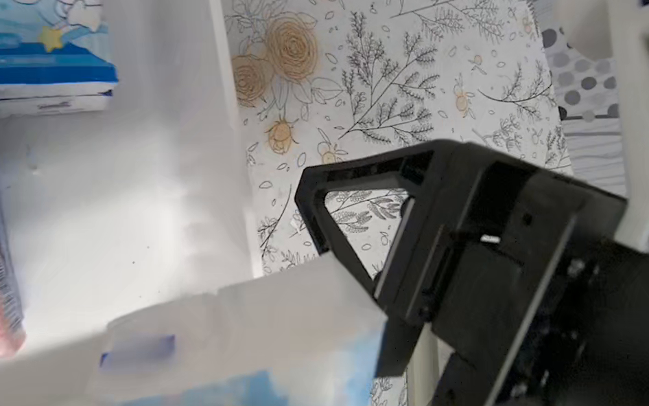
Is pixel [164, 43] farther from the camera than pixel [73, 14], or is it the other way around?
a. pixel [73, 14]
b. pixel [164, 43]
b
If you stretched a string from pixel [457, 22] straight to pixel [25, 312], how long would it be?
a. 161 mm
b. 34 mm
c. 74 mm
d. 352 mm
d
How far does pixel [612, 12] sit from pixel [126, 128]?
a. 197 mm
b. 55 mm
c. 104 mm
d. 373 mm
a
